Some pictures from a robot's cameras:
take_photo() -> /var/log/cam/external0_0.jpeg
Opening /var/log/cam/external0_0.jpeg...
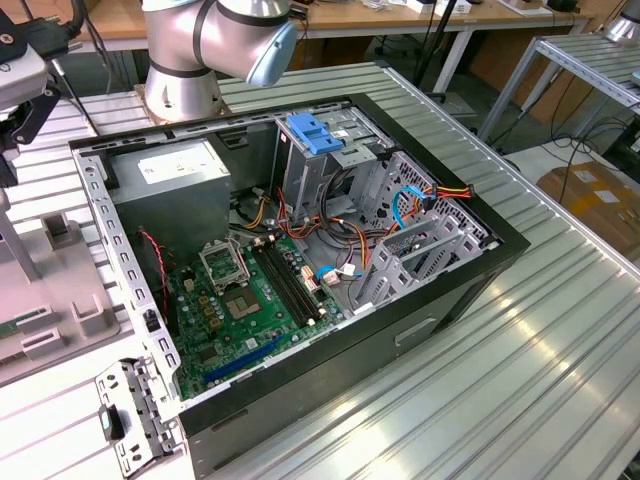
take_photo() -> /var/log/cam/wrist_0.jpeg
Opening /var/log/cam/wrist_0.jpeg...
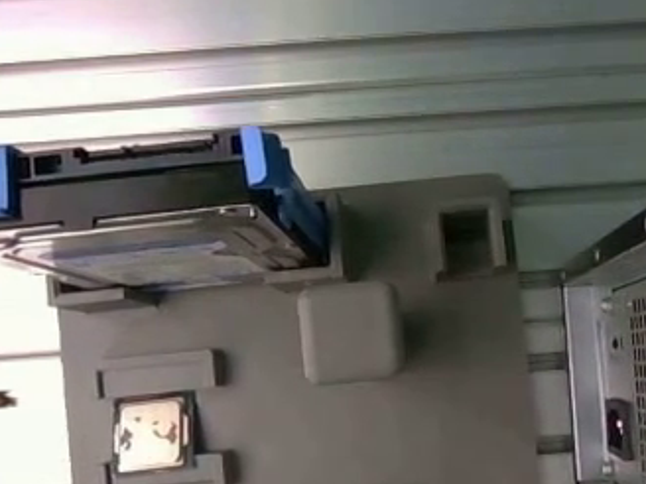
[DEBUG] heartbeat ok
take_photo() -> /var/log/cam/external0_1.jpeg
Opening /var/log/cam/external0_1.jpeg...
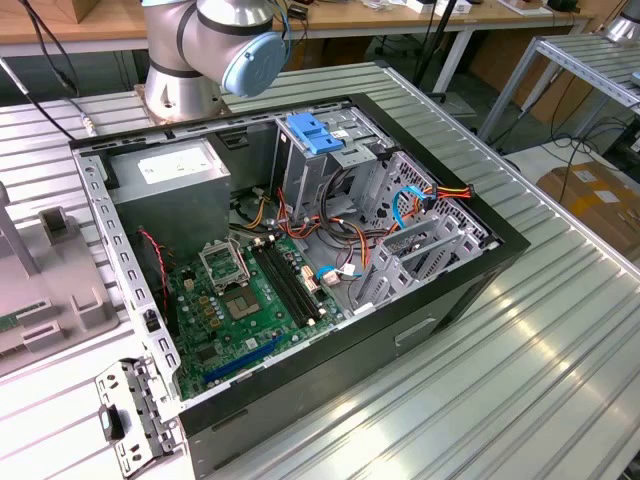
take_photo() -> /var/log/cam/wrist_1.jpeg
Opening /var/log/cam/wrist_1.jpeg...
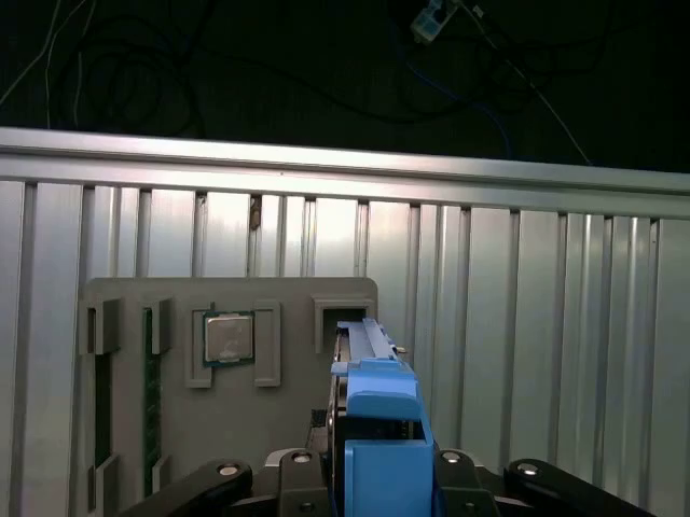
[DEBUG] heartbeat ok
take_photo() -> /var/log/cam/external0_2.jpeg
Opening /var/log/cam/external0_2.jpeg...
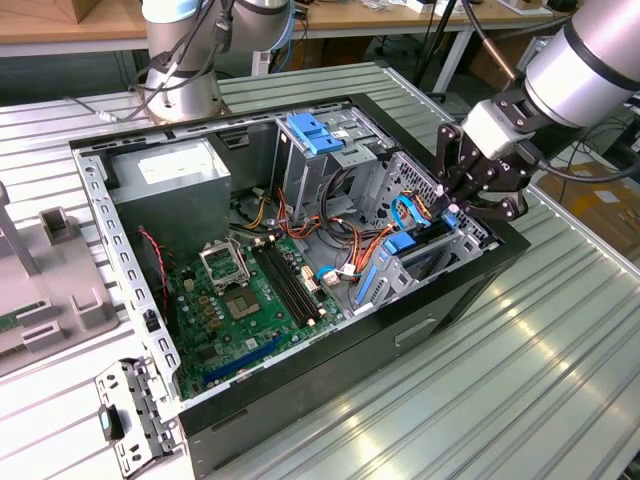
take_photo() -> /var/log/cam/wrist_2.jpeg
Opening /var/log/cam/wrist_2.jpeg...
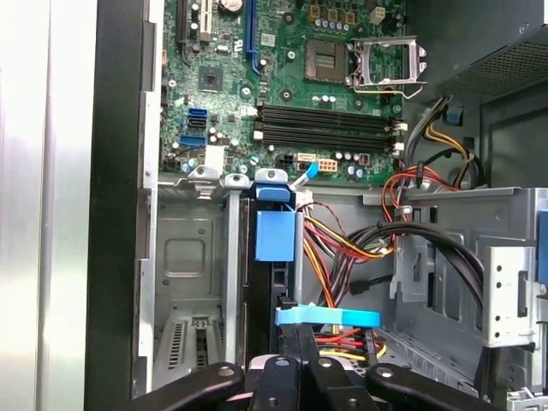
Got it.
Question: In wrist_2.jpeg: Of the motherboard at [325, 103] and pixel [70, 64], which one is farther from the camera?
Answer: motherboard at [325, 103]

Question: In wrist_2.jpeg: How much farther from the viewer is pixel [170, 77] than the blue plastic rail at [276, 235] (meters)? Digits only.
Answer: 0.121

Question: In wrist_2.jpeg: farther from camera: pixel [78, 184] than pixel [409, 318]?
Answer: no

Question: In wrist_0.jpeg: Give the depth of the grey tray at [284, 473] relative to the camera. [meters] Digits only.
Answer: 0.362

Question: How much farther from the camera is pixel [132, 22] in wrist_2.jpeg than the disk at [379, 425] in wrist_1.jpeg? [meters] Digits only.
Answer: 0.030

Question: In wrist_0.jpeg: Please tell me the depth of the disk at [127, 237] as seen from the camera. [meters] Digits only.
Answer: 0.251

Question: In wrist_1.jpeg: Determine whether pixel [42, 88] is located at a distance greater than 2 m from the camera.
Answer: no

